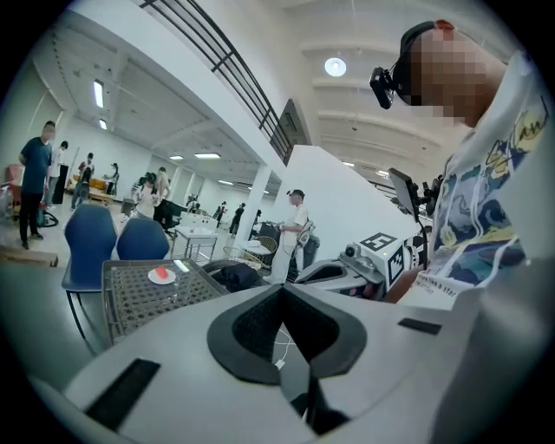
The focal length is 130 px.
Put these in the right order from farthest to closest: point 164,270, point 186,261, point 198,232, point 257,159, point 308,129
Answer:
1. point 308,129
2. point 257,159
3. point 198,232
4. point 186,261
5. point 164,270

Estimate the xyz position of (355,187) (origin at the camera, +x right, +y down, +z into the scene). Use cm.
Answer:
(206.3, -87.5, 319.5)

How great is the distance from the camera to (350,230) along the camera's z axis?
3140 millimetres

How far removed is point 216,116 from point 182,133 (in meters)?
1.83

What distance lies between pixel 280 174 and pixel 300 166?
64.4 cm

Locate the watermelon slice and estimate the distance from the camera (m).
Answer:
(162, 275), 0.546 m

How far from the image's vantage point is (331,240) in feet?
10.63

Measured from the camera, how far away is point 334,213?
10.781ft

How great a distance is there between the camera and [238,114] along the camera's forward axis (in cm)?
180.0

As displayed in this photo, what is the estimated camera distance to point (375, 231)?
2959 millimetres

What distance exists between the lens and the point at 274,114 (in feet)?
9.04

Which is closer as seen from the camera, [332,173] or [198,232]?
[198,232]

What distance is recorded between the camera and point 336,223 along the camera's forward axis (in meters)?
3.25

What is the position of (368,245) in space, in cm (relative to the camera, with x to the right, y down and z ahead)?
(16.5, 4.7, 21.2)

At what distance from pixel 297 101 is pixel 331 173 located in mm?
2595

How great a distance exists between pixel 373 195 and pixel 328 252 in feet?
6.45

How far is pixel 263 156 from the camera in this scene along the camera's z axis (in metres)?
2.76

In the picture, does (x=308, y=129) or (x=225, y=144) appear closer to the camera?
(x=225, y=144)
